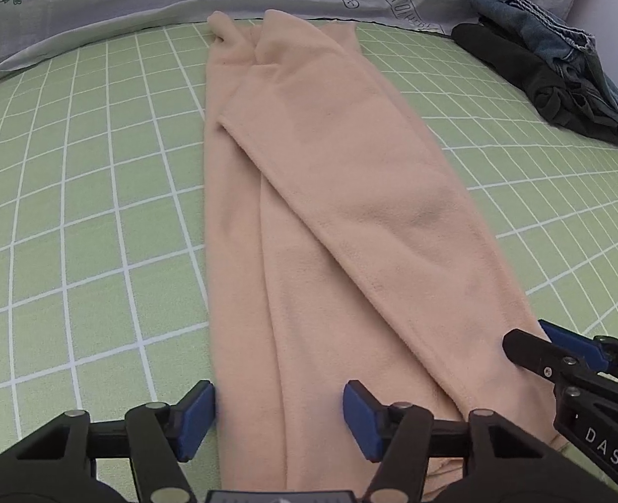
Question: What's the distance to the spot at (x=141, y=111) from the camera position (mm)? No need to be exact. Write numbers in words.
Answer: two hundred seventy millimetres

Question: Of the spot at (x=527, y=29) and the spot at (x=13, y=351), which is a longer way from the camera?
Answer: the spot at (x=527, y=29)

Question: How far off is the spot at (x=104, y=105) from whoever took this picture (mm)? No need to be exact. Write numbers in words.
Answer: two hundred seventy-three millimetres

Question: What's the distance between the spot at (x=104, y=105) and the spot at (x=13, y=351) (mm)? No need to be exact. Write numbers in words.
Answer: two hundred twenty-four millimetres

Question: Given 400 millimetres, is the spot at (x=397, y=311) nearer the camera than that? Return a boolean.
Answer: true

